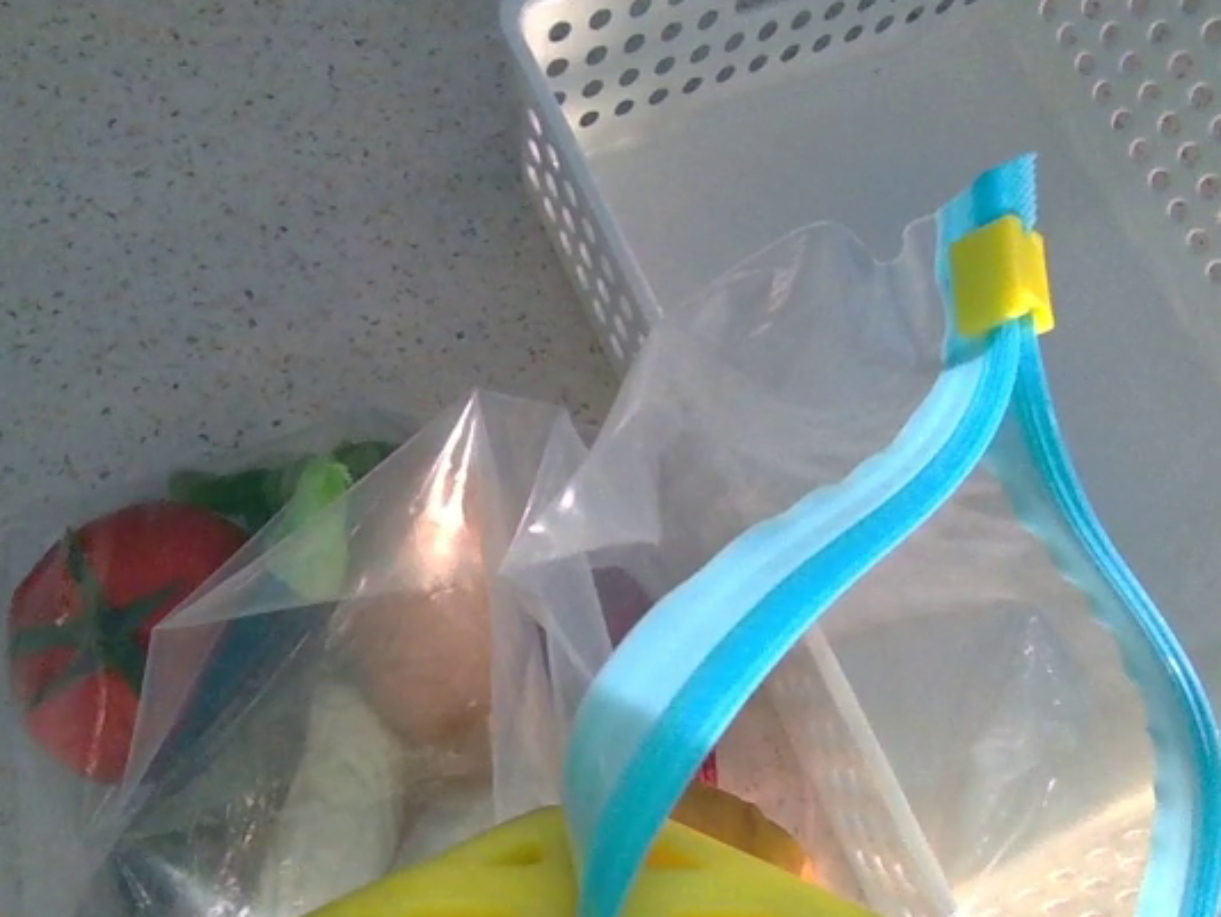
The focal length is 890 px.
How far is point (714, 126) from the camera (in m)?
0.366
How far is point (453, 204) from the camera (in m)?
0.347
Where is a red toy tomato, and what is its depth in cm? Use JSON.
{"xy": [90, 602], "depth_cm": 29.1}
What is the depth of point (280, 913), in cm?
28.3
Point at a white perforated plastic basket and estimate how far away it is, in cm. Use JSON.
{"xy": [705, 122], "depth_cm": 36.6}
